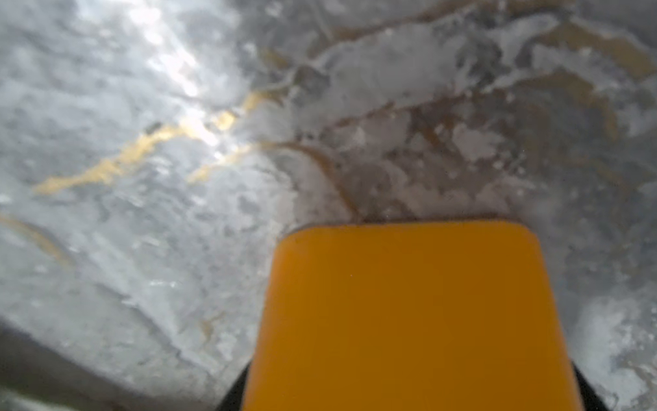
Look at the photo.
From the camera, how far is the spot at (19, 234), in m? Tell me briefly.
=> The range from the camera to the spot at (19, 234) is 0.085 m.
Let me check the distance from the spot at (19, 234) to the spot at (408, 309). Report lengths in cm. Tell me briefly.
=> As the crow flies, the spot at (19, 234) to the spot at (408, 309) is 6.5 cm.
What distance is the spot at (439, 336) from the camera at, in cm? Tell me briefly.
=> From the lens, the spot at (439, 336) is about 6.8 cm away.
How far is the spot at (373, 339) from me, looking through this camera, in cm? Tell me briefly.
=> The z-distance from the camera to the spot at (373, 339) is 6.9 cm.
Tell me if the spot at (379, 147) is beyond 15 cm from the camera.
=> nope
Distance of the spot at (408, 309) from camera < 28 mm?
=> nope
